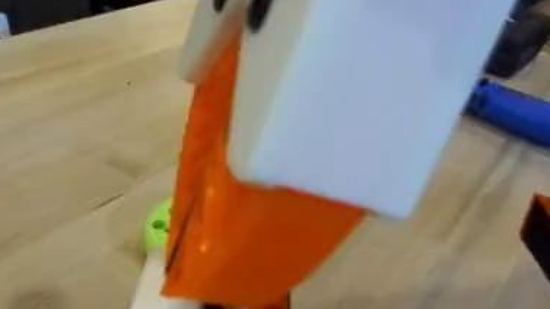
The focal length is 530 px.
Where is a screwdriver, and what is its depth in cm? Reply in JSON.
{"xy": [518, 112], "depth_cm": 59.5}
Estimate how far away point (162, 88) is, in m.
0.583
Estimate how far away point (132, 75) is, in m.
0.598
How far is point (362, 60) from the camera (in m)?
0.092
